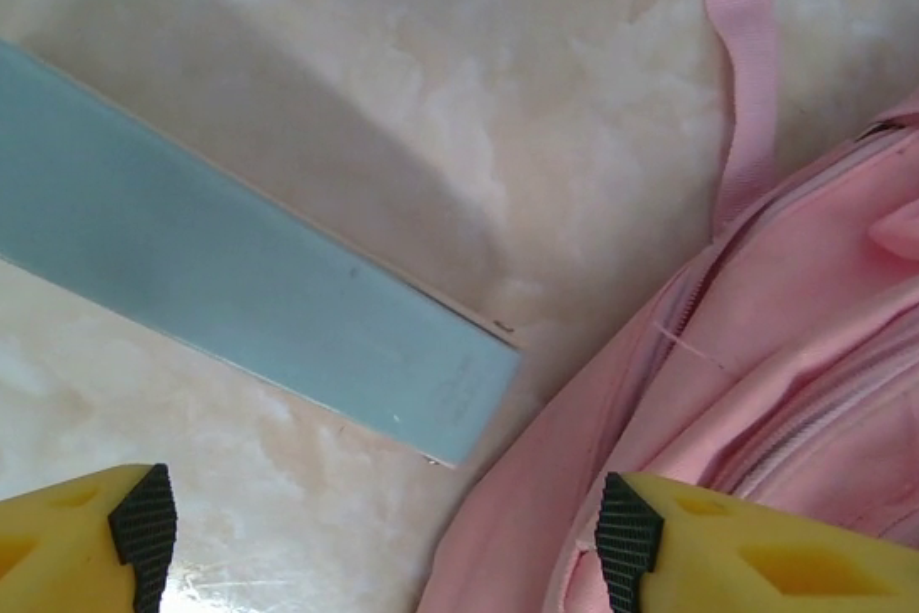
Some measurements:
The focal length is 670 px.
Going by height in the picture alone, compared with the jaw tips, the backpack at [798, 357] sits higher.
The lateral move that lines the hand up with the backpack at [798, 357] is 11 cm right.
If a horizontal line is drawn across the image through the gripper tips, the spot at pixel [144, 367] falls above it.
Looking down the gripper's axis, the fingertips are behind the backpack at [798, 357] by 7 cm.
